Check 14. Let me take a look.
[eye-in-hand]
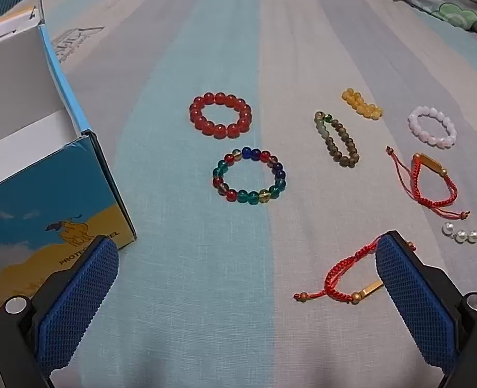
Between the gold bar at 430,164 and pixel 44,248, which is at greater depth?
The gold bar at 430,164.
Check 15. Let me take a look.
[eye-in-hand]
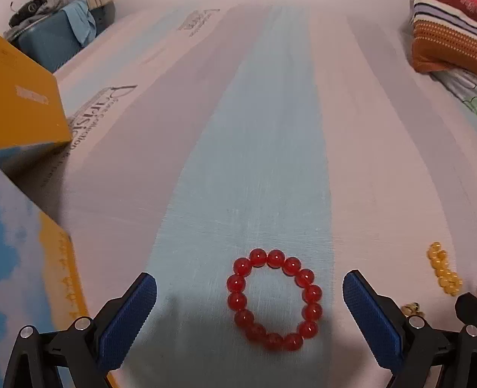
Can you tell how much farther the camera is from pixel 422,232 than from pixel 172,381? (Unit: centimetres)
5.9 centimeters.
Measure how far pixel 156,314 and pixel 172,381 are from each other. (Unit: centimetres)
5.3 centimeters.
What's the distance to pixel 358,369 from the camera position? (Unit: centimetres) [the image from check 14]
18.2 centimeters.
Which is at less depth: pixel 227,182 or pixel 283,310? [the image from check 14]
Pixel 283,310.
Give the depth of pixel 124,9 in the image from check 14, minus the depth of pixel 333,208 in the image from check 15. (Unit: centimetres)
43.2 centimeters.
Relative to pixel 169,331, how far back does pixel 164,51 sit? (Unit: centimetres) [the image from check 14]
25.4 centimeters.
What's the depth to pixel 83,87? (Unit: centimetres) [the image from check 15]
42.0 centimeters.
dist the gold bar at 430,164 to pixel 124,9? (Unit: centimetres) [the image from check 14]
71.1 centimeters.
